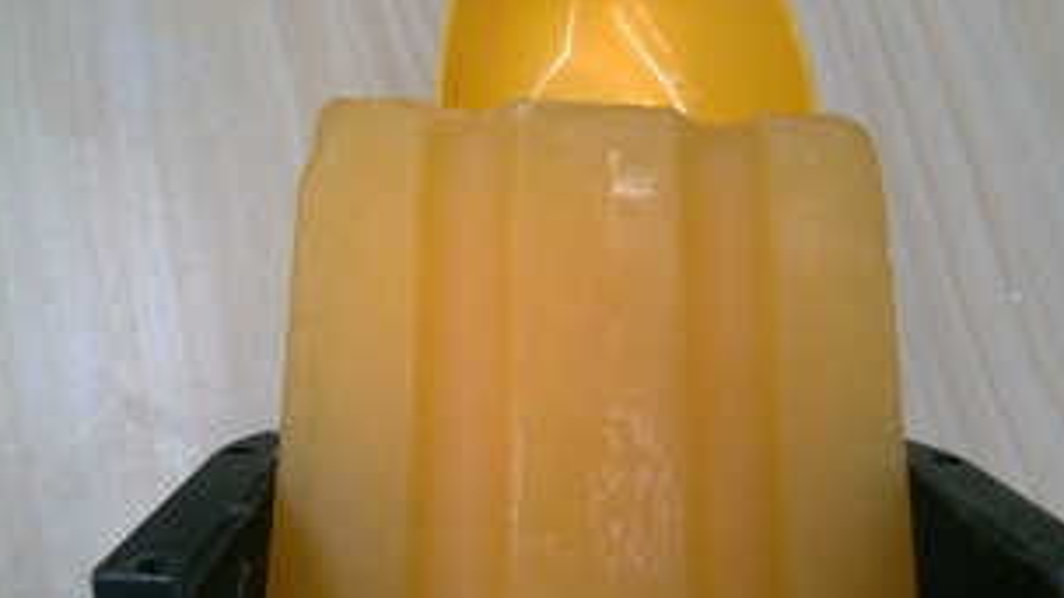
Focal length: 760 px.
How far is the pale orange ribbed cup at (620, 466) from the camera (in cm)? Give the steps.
True span ≈ 6.5 cm
Edges: (281, 466), (904, 466)
Span in pixels = 904 - 281 = 623 px
Depth = focal length · true span / span in pixels = 760 · 6.5 / 623 = 7.9 cm
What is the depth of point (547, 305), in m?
0.079
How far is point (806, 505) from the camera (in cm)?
7.7
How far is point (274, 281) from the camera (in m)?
0.199
